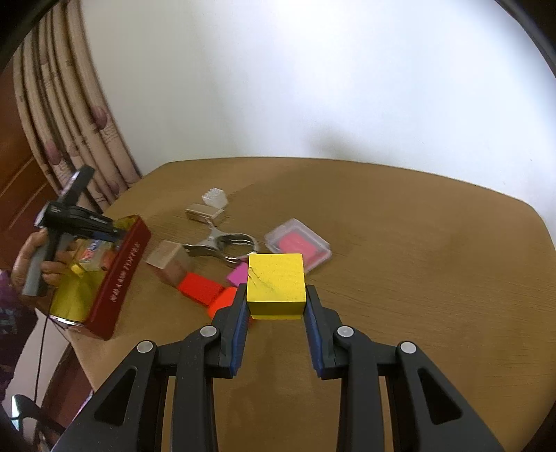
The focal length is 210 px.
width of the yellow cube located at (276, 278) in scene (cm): 3.1
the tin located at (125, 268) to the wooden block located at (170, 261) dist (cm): 13.0
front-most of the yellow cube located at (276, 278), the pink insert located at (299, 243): yellow cube
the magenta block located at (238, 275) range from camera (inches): 9.9
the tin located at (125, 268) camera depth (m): 0.302
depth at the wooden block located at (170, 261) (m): 0.259
